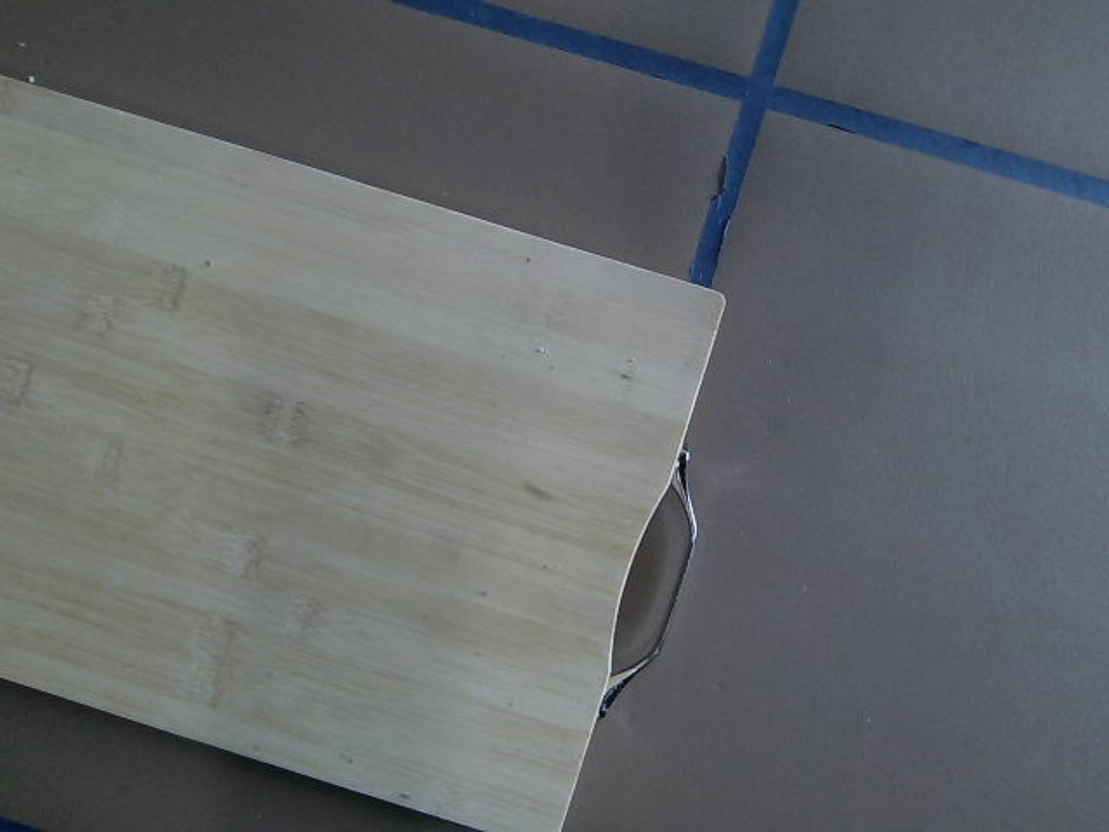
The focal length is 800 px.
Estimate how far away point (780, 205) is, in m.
0.336
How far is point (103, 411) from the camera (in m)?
0.334
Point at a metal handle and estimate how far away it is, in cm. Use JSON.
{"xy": [680, 481], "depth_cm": 33.6}
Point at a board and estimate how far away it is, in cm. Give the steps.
Location: (340, 434)
Opposite edges: (196, 738), (364, 186)
Apparent span = √((364 − 196)² + (738 − 186)²) = 577 px
Real span ≈ 24.2 cm
Depth = focal length × real span ÷ apparent span = 800 × 24.2 ÷ 577 = 33.6 cm
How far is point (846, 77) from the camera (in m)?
0.334
